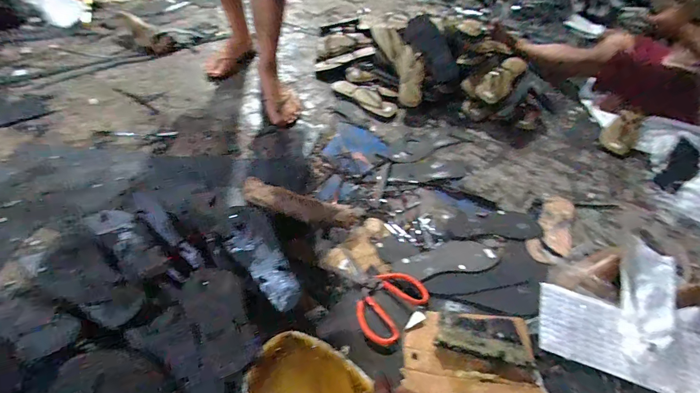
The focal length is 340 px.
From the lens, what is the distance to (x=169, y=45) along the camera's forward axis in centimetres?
117.1

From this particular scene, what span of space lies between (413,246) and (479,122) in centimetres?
53.7

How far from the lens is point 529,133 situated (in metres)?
1.06

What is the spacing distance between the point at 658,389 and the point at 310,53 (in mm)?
1380

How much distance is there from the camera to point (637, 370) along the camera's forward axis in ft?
1.86

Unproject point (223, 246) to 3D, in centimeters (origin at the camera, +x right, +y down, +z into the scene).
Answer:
(-24.0, 9.6, 64.0)

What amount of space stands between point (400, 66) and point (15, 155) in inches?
41.99

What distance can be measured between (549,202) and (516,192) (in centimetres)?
8.5

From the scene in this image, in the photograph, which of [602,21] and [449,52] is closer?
[449,52]

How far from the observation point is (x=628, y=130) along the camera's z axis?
3.417 ft

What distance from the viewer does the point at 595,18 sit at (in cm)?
188.3

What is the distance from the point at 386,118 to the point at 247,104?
0.43 meters

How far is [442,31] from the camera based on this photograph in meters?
1.10

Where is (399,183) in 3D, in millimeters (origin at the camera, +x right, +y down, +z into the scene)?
(127, -33, 866)

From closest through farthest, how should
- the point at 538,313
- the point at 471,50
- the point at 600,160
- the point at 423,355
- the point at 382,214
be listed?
the point at 423,355 → the point at 538,313 → the point at 382,214 → the point at 600,160 → the point at 471,50

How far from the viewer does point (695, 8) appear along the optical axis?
2.979 feet

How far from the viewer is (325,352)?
49.2cm

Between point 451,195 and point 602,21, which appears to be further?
point 602,21

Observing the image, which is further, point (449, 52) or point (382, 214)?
point (449, 52)

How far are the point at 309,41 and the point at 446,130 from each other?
733mm

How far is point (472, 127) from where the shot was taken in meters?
1.05

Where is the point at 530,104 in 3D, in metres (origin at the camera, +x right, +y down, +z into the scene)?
(0.588, -0.300, 1.093)

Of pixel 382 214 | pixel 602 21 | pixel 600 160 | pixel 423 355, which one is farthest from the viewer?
pixel 602 21
